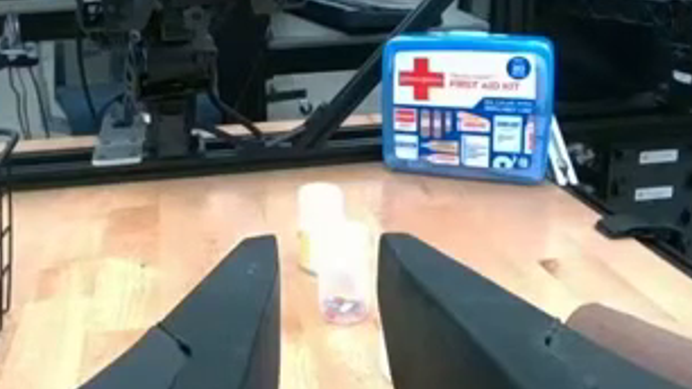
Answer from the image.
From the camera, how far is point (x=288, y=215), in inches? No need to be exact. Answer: That's 26 inches.
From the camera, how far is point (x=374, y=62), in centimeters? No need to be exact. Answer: I'd say 77 centimeters.
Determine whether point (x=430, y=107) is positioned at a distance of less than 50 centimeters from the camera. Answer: nope
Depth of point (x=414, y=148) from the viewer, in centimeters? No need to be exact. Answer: Looks like 75 centimeters.
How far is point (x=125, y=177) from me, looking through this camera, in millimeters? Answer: I'd estimate 736 millimeters.
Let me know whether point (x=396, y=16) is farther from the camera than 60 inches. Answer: nope
